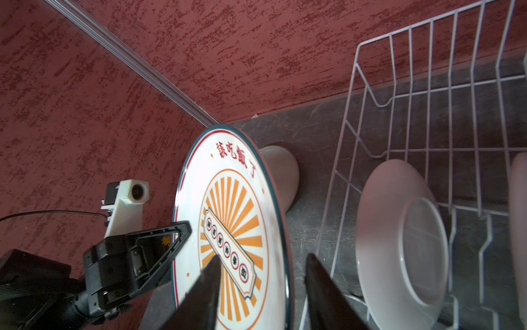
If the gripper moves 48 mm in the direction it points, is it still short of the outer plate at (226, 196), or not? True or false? True
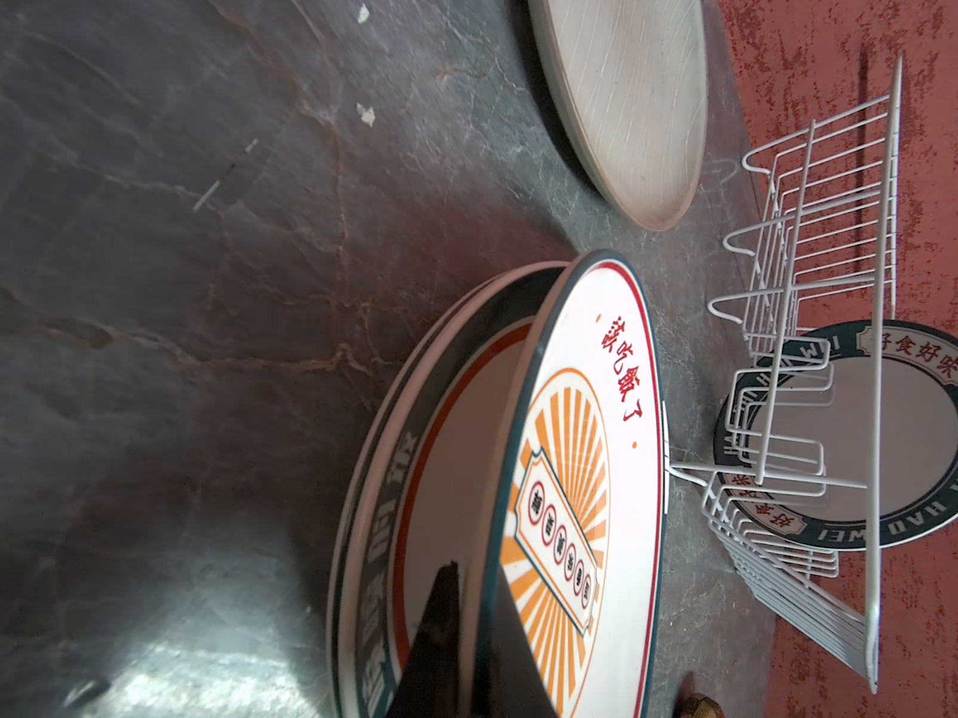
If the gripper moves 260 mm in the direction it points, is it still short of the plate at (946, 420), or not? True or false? False
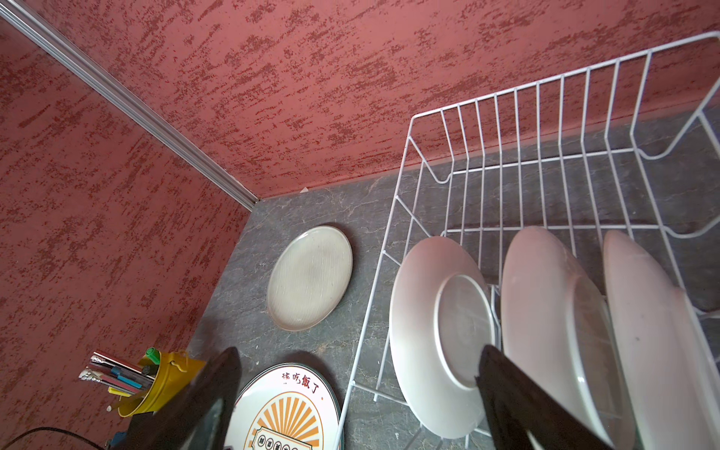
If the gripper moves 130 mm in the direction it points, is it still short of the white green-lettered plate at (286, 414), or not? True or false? True
